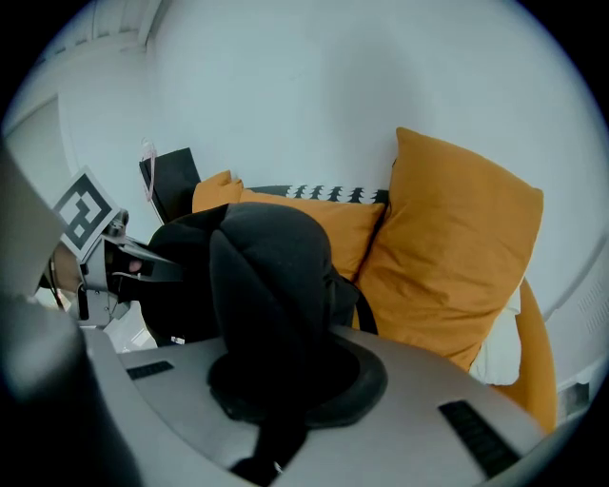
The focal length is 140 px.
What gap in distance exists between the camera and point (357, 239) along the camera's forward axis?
31.5 cm

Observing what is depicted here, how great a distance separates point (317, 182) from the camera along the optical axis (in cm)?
45.5

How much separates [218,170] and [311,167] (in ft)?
2.060

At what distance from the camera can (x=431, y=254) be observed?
7.56 inches

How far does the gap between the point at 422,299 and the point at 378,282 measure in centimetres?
9.2

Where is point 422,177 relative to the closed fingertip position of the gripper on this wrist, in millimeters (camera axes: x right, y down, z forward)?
(214, -175, 88)

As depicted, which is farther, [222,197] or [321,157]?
[222,197]

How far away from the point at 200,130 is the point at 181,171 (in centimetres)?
32.3

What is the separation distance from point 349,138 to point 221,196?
21.91 inches

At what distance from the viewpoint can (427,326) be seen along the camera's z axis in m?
0.190

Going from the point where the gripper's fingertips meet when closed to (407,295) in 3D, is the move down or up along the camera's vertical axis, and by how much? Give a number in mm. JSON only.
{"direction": "down", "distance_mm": 35}

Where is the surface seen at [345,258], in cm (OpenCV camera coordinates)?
(9.6, 2.7, 32.7)

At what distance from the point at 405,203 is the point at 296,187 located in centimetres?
36.2

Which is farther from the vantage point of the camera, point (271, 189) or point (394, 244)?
point (271, 189)

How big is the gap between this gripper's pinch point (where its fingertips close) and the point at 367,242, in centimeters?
27.2

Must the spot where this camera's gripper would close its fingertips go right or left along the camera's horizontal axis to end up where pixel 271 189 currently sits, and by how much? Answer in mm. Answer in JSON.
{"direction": "left", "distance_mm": 126}

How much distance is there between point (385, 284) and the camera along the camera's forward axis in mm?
258

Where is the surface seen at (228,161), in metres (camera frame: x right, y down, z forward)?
(-0.389, -0.439, 0.622)

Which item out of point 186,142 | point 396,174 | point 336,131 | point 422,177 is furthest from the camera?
point 186,142

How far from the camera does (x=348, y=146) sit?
13.41 inches

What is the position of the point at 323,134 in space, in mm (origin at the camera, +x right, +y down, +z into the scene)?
(53, -327, 353)

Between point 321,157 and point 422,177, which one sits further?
point 321,157

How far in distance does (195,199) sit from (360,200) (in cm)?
85.5

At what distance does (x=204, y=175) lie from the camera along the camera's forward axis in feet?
2.712

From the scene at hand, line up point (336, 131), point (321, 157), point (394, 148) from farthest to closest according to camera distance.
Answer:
point (321, 157) → point (336, 131) → point (394, 148)

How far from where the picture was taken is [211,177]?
64.1cm

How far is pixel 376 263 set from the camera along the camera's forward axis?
28.4 cm
